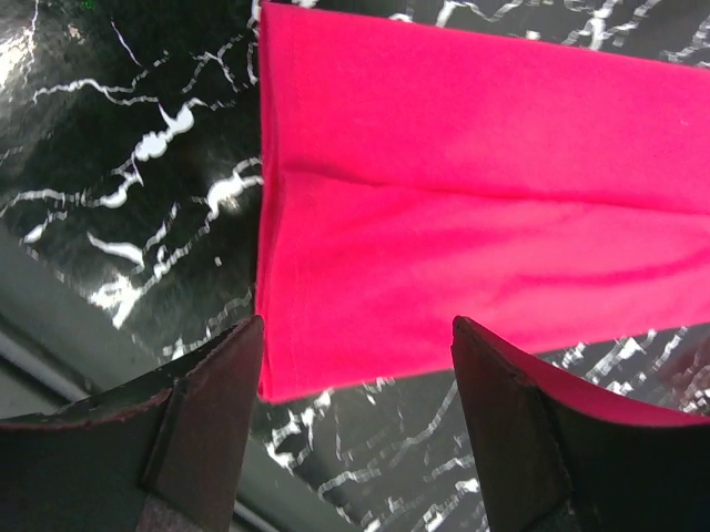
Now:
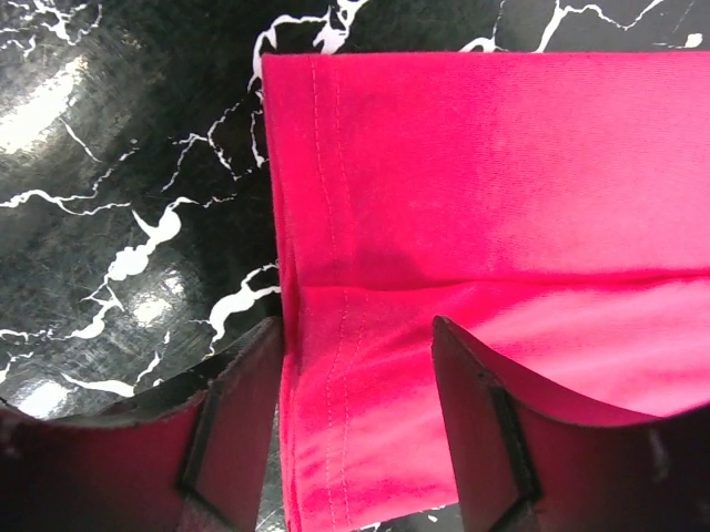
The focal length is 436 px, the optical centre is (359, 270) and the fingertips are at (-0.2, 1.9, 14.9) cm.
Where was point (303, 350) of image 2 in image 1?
[280, 222]
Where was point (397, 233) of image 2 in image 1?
[346, 140]
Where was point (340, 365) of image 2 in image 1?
[306, 239]
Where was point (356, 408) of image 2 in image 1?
[314, 276]
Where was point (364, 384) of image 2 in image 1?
[320, 257]
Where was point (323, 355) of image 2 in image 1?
[294, 229]
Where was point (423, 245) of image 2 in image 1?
[363, 152]
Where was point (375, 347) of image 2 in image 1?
[333, 227]
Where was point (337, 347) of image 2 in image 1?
[304, 222]
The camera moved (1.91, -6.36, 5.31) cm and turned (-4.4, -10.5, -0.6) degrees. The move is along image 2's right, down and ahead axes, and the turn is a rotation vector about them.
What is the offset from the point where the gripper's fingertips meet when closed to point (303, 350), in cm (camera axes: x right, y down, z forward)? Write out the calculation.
In image 1: (280, 222)
Lens distortion: small
Corrected for the turn = (280, 222) rotated by (4.4, 10.5, 0.6) degrees = (361, 188)
Parallax in y = 188 - 350 = -162 px
Pixels from centre = 188 - 270 = -82 px
Depth = (focal length * move down - pixels from centre * move ahead) / parallax = (436 * (-6.36) - (-82) * 5.31) / (-162) = (-2772.96 - (-435.42)) / (-162) = -2337.54 / (-162) = 14.4 cm
Right of the camera = (x - centre x) * depth / focal length = (303 - 359) * 14.4 / 436 = -1.8 cm
Down from the camera = (y - centre y) * depth / focal length = (350 - 270) * 14.4 / 436 = 2.6 cm
From the fingertips = (right, down, depth) - fingertips = (-1.8, 2.6, 14.4) - (-0.2, 1.9, 14.9) = (-1.6, 0.7, -0.5) cm
Between the fingers? yes
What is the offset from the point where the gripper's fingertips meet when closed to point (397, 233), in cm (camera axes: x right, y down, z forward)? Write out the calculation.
In image 1: (346, 140)
Lens distortion: small
Corrected for the turn = (346, 140) rotated by (4.4, 10.5, 0.6) degrees = (429, 101)
Parallax in y = 101 - 233 = -132 px
Pixels from centre = 101 - 270 = -169 px
Depth = (focal length * move down - pixels from centre * move ahead) / parallax = (436 * (-6.36) - (-169) * 5.31) / (-132) = (-2772.96 - (-897.39)) / (-132) = -1875.57 / (-132) = 14.2 cm
Right of the camera = (x - centre x) * depth / focal length = (397 - 359) * 14.2 / 436 = 1.2 cm
Down from the camera = (y - centre y) * depth / focal length = (233 - 270) * 14.2 / 436 = -1.2 cm
From the fingertips = (right, down, depth) - fingertips = (1.2, -1.2, 14.2) - (-0.2, 1.9, 14.9) = (1.4, -3.1, -0.7) cm
Between the fingers? no
